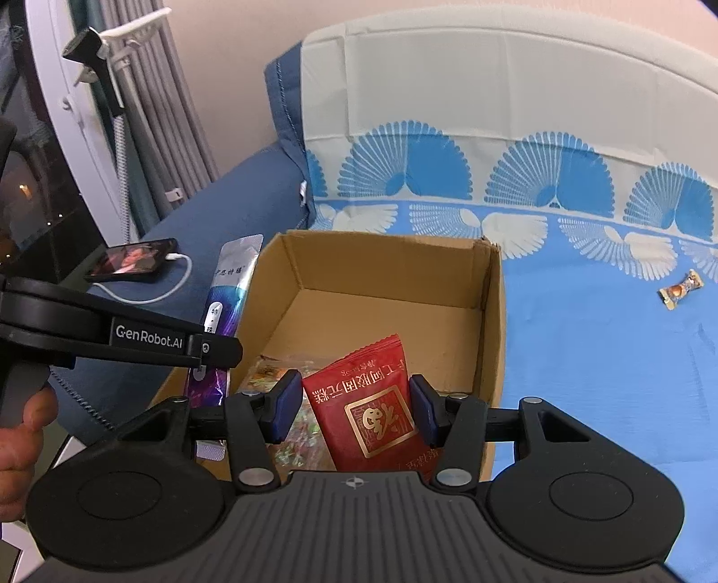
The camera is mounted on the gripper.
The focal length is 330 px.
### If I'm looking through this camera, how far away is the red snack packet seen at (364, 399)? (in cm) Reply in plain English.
Maybe 13.8 cm.

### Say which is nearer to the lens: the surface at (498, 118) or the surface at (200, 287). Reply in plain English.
I'd say the surface at (200, 287).

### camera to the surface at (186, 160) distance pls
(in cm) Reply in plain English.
About 88.2 cm from the camera.

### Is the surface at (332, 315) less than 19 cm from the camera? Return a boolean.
False

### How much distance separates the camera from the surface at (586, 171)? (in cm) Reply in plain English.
About 49.1 cm from the camera.

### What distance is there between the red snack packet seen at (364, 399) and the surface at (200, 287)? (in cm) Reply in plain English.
They're about 35.4 cm apart.

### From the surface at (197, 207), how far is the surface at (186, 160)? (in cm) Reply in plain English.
I get 52.5 cm.

